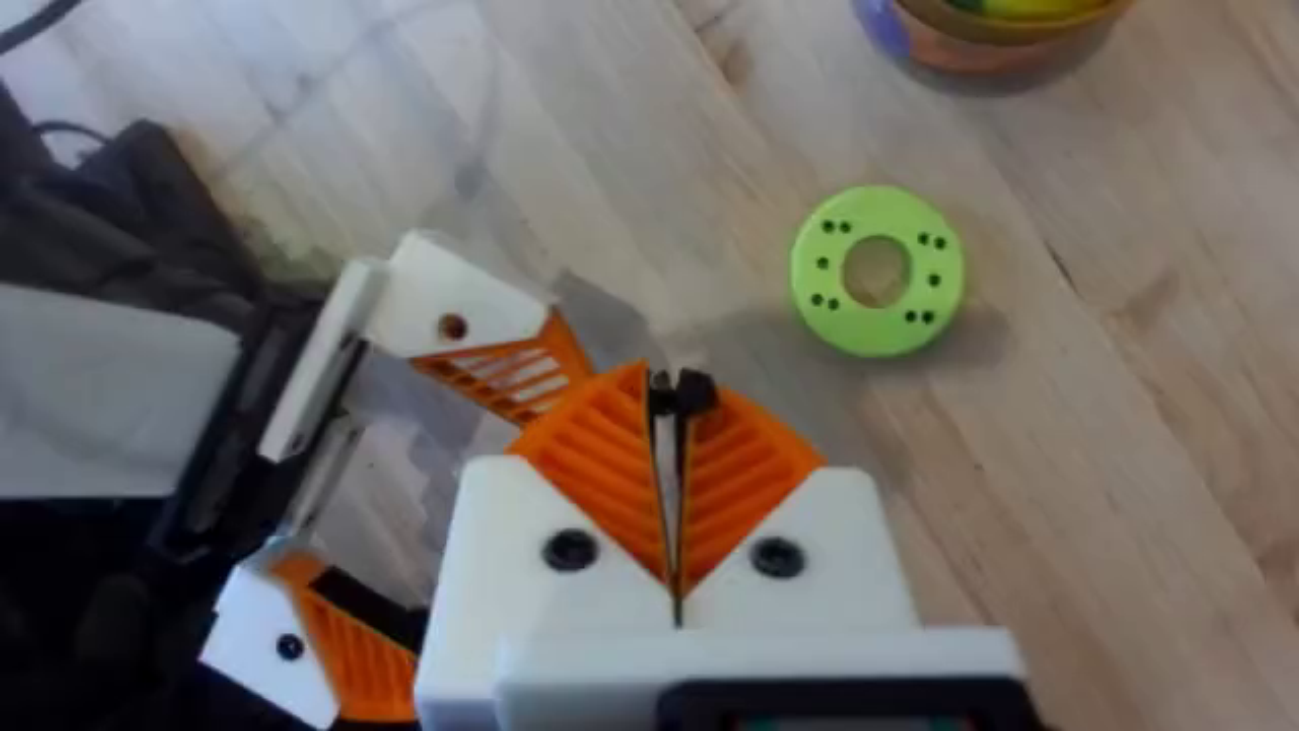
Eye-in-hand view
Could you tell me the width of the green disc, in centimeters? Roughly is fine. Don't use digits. nine centimetres
